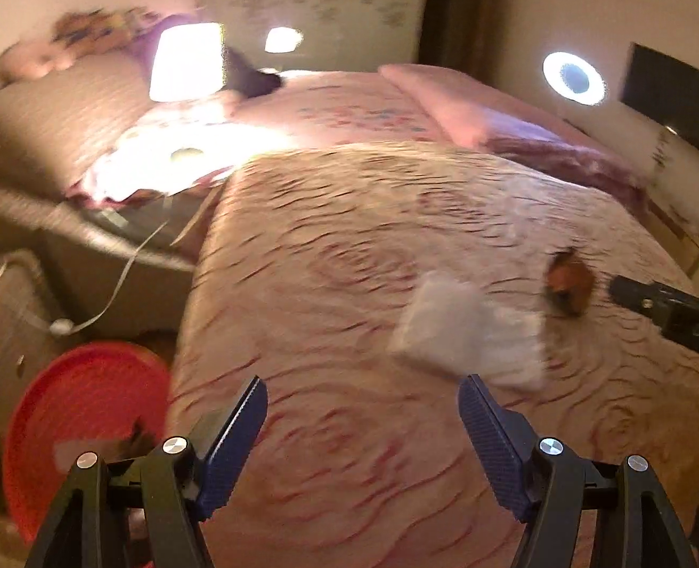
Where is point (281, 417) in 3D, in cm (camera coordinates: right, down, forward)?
(-3.3, 6.2, 14.4)

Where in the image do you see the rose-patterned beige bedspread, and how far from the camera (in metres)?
(340, 483), 0.123 metres

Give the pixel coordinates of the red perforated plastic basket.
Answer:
(79, 413)

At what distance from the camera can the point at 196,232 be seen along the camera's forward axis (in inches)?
16.12

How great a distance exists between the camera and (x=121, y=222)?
64.8 centimetres

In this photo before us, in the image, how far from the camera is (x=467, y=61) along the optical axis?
119.19 inches

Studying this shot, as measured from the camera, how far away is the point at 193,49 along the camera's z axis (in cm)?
54.4

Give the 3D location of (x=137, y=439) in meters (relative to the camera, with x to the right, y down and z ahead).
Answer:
(-0.213, 0.151, 0.251)

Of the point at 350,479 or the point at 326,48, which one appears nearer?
the point at 350,479

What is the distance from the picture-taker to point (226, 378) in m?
0.15

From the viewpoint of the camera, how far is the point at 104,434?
0.24m

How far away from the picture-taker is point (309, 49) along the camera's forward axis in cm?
284.3

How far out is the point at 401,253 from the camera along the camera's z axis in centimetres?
24.2

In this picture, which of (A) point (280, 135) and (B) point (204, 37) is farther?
(A) point (280, 135)

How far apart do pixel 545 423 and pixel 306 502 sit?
132mm

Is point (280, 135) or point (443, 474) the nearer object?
point (443, 474)

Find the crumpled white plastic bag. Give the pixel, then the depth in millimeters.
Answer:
[468,336], 176 millimeters

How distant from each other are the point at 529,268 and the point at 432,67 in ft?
6.92

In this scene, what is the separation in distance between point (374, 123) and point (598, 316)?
94.7 centimetres

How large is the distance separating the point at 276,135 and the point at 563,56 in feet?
3.44
